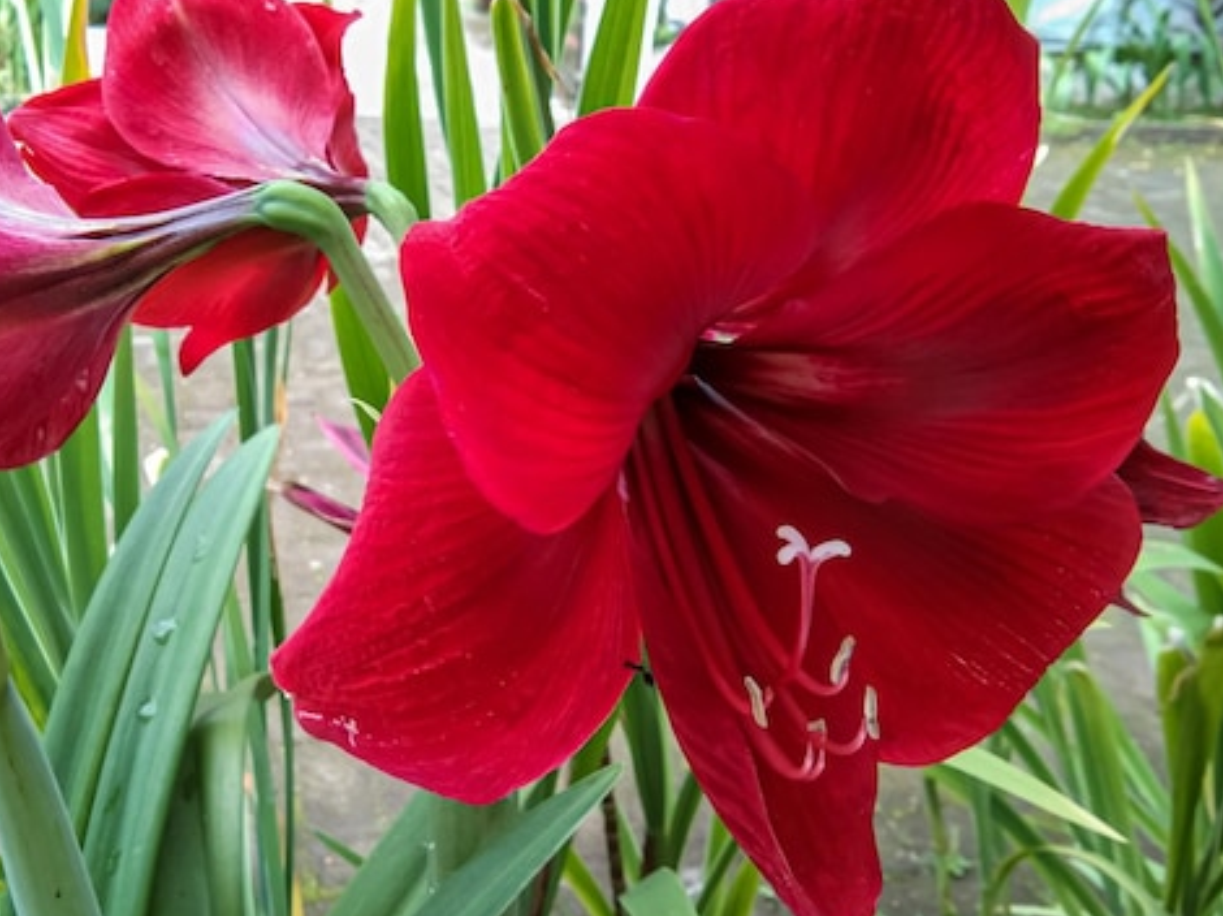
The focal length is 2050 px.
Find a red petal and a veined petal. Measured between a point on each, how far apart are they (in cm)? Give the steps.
Red petal: at (909, 586), depth: about 36.0 cm
Veined petal: at (966, 363), depth: about 34.3 cm
Difference across the image: about 3.9 cm
Depth difference = 36.0 - 34.3 = 1.7 cm
Straight-line distance = sqrt(difference across the image^2 + depth difference^2) = sqrt(3.9^2 + 1.7^2) = 4.3 cm
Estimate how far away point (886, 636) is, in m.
0.36
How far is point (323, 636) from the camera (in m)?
0.30
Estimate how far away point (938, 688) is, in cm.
35.9
